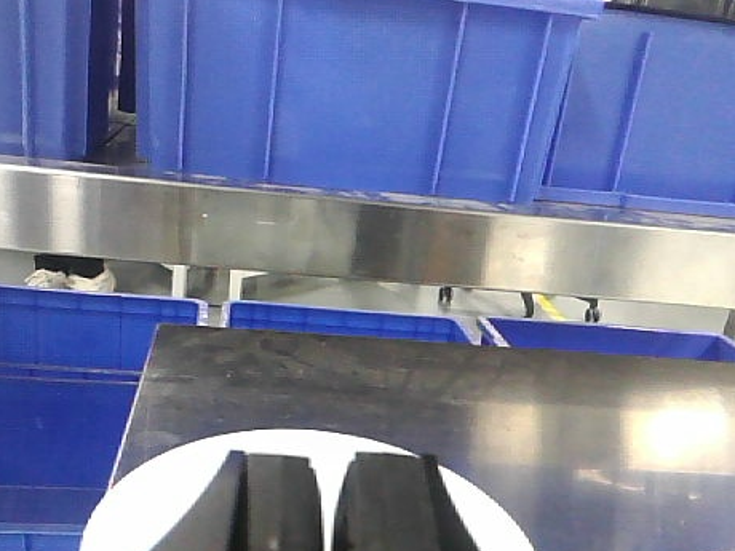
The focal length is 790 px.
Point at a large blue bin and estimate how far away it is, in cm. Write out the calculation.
Location: (703, 118)
Edge pixels: (687, 212), (707, 23)
Apparent span = √((707 − 687)² + (212 − 23)²) = 190 px
True span ≈ 16.0 cm
Depth = focal length × true span / apparent span = 790 × 16.0 / 190 = 66.5 cm
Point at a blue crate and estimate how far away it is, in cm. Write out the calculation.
Location: (413, 88)
Edge pixels: (138, 92), (561, 92)
Apparent span = 561 − 138 = 423 px
True span ≈ 31.8 cm
Depth = focal length × true span / apparent span = 790 × 31.8 / 423 = 59.4 cm
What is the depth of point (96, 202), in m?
0.56
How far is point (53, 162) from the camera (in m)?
0.57
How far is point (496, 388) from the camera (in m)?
0.55
